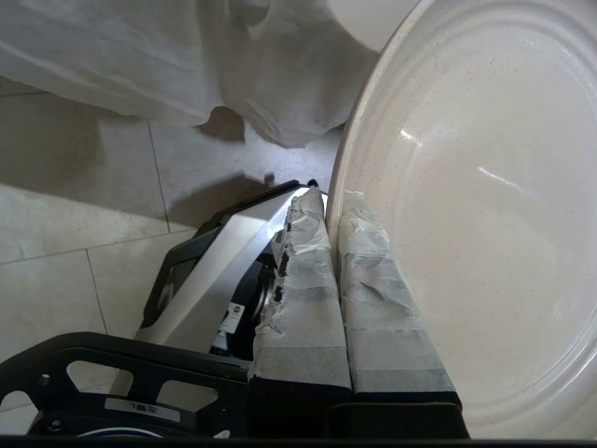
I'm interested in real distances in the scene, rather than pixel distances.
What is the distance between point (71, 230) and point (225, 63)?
54.9cm

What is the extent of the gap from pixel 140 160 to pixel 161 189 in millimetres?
78

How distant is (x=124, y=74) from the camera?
51.3 cm

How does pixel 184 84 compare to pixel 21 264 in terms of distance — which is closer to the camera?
pixel 184 84

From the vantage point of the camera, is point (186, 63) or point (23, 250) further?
point (23, 250)

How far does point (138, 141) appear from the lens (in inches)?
34.20

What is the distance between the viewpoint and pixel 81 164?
83.2cm

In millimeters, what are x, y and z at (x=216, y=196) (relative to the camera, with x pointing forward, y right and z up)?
(958, -191, 66)

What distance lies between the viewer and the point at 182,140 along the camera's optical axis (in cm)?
90.2

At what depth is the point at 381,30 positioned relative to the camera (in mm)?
478

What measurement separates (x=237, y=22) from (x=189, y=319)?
1.526 ft

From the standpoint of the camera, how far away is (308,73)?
1.722 feet

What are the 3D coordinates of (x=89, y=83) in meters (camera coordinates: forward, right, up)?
(0.525, -0.274, 0.185)

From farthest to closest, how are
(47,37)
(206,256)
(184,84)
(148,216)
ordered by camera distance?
(148,216) > (206,256) > (184,84) > (47,37)

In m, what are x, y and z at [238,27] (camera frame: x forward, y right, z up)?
(0.468, -0.069, 0.230)

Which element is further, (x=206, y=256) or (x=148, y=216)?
(x=148, y=216)

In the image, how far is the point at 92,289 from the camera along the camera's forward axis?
0.883 metres

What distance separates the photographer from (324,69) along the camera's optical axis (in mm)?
508

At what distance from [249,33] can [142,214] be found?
1.824 ft

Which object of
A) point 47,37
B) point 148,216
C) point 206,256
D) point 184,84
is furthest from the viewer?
point 148,216

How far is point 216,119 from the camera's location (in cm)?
91.6

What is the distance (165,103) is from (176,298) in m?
0.332

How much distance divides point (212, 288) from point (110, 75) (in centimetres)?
36.9
